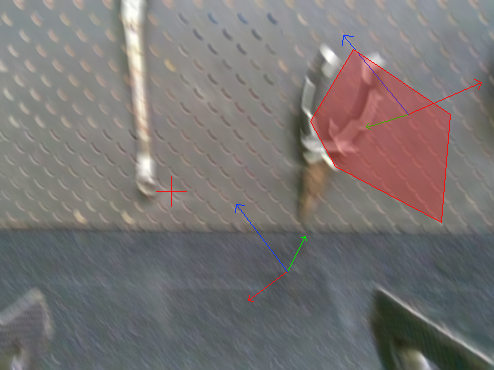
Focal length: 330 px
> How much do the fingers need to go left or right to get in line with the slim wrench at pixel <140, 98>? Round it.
7 cm to the left, more or less.
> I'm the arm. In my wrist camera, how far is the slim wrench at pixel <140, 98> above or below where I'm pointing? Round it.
Shift 1 cm up to line up.
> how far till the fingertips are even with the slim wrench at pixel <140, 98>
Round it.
23 cm in the pointing direction.
